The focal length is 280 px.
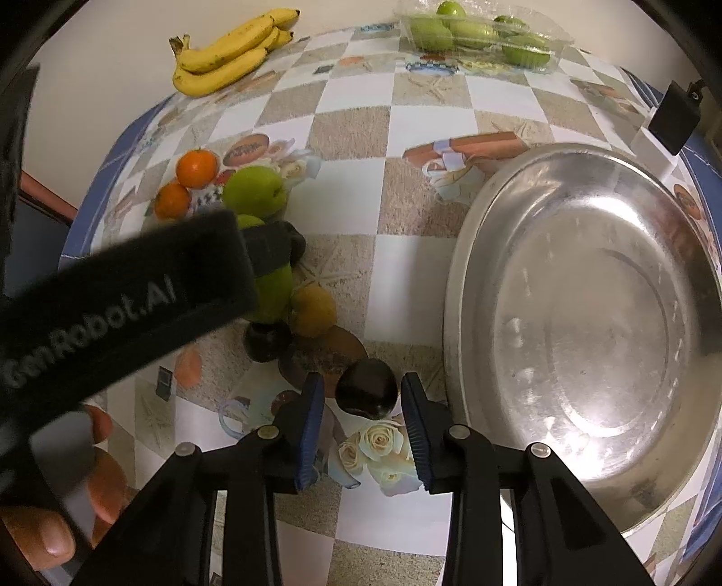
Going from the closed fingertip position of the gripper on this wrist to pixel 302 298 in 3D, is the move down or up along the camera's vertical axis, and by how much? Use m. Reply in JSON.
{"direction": "up", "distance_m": 0.042}

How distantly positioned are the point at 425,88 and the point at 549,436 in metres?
0.272

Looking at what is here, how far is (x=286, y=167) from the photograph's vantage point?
189 millimetres

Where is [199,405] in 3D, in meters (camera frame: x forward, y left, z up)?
(0.160, 0.110, -0.066)

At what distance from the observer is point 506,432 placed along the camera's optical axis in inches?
4.52

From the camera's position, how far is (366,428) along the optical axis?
13.5cm

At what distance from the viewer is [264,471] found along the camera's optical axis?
0.202 feet

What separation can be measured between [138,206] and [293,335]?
11.31 inches

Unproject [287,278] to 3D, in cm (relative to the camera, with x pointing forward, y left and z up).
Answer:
(13.2, 3.5, 1.5)

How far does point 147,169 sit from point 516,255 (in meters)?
0.432

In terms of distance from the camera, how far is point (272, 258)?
0.319 ft

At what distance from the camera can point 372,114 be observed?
0.595 feet

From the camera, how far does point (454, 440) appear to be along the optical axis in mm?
72

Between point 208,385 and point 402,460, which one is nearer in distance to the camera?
point 402,460

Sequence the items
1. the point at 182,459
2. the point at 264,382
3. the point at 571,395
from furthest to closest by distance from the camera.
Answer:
the point at 264,382
the point at 571,395
the point at 182,459

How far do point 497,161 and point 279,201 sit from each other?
5.87 inches

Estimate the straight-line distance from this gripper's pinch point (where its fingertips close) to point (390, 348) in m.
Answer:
0.026

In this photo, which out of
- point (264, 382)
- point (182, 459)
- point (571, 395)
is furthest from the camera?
point (264, 382)

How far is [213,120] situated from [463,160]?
29.2 centimetres

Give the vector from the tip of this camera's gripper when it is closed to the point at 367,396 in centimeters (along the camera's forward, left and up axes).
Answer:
(-1.1, -0.3, -0.2)

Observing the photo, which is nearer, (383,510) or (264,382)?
(383,510)

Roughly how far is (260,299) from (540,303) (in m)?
0.145

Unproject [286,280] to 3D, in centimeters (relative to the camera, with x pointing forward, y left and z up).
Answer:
(13.2, 3.6, 1.4)

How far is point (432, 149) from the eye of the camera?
0.163 metres

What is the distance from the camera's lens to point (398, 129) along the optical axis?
17.3 cm

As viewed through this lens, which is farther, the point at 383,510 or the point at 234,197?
the point at 234,197

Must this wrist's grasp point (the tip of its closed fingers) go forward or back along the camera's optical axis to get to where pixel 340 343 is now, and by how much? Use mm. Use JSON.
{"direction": "forward", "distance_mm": 20}
